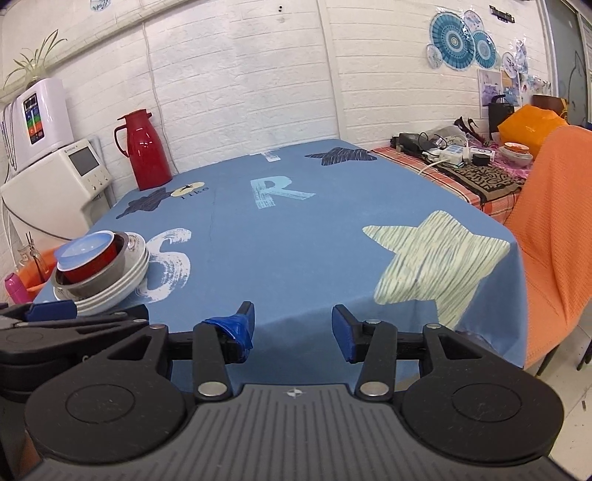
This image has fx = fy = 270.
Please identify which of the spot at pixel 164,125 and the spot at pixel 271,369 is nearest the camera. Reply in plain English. The spot at pixel 271,369 is closest.
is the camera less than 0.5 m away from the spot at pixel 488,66 No.
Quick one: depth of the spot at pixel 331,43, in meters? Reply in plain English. It's roughly 0.878 m from the lens.
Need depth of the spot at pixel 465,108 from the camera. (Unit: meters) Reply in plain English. I'd estimate 1.104 m.
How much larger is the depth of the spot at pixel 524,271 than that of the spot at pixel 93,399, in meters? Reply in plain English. I'd say 0.271 m.
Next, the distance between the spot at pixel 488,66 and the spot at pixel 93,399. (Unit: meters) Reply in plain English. It comes to 1.755 m.
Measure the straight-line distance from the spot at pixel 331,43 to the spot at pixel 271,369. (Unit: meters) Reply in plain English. approx 1.109 m
